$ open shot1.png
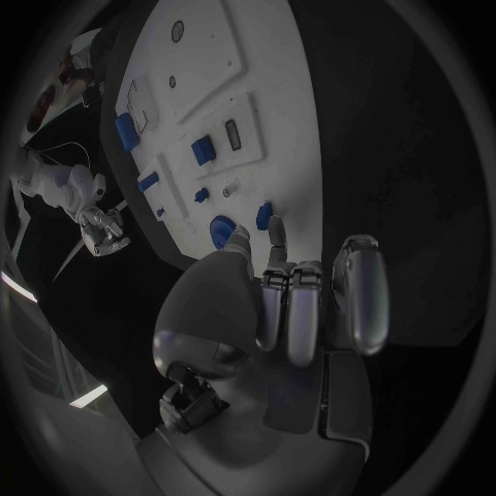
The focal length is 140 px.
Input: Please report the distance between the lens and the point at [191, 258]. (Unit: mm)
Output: The point at [191, 258] lies at roughly 382 mm from the camera.
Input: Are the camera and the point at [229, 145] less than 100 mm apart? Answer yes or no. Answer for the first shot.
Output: no
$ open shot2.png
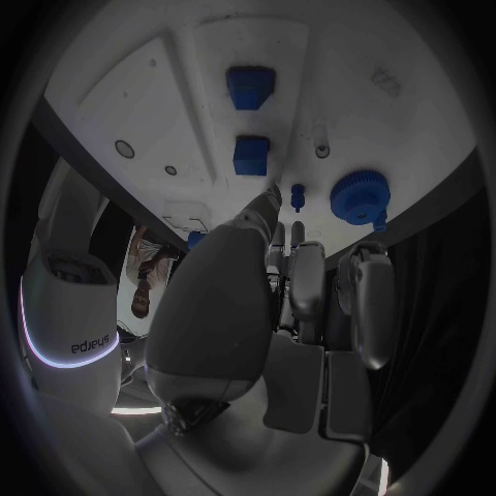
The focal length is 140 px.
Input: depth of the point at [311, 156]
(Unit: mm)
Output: The camera sees the point at [311, 156] at a depth of 95 mm.
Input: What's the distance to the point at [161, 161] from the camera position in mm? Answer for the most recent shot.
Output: In camera coordinates, the point at [161, 161] has a depth of 105 mm.
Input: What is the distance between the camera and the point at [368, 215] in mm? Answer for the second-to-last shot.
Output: The camera is separated from the point at [368, 215] by 106 mm.
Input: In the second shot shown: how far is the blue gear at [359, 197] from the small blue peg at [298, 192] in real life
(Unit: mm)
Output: Going straight from the small blue peg at [298, 192] to the blue gear at [359, 197] covers 58 mm.
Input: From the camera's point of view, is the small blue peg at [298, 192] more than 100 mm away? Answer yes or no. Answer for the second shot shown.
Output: yes
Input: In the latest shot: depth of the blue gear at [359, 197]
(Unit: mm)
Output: The estimated depth of the blue gear at [359, 197] from the camera is 97 mm.
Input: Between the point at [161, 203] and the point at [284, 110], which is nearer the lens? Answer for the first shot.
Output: Of the two, the point at [284, 110] and the point at [161, 203], the one nearest the camera is the point at [284, 110].
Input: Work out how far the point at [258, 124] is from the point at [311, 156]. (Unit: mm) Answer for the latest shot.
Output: Going straight from the point at [258, 124] to the point at [311, 156] covers 49 mm.
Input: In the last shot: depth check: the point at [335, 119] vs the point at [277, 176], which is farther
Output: Checking the point at [335, 119] against the point at [277, 176], the farther from the camera turns out to be the point at [277, 176].
